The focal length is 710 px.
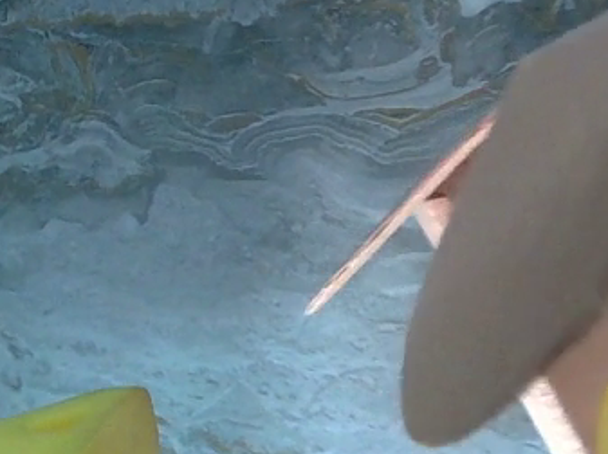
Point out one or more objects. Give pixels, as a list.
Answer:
- box [589,195]

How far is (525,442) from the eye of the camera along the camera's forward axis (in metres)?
0.23

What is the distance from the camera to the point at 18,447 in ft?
0.26

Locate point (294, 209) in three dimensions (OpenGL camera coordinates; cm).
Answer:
(-0.3, 0.6, -23.0)

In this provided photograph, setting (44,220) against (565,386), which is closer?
(565,386)

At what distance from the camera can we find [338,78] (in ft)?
0.75

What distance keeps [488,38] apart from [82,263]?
15.0 centimetres

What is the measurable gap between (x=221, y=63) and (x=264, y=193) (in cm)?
4.4

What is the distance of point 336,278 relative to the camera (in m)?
0.23

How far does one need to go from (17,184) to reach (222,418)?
0.323ft

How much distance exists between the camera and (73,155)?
229mm

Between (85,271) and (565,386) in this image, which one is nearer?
(565,386)

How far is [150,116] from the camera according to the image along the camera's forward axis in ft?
0.75

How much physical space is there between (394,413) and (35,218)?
130 mm

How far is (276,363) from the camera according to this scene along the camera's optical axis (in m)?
0.23

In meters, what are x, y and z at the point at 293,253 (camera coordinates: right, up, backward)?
(-0.003, -0.008, -0.230)

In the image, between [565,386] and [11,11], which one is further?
[11,11]

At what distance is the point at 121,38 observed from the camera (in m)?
0.23
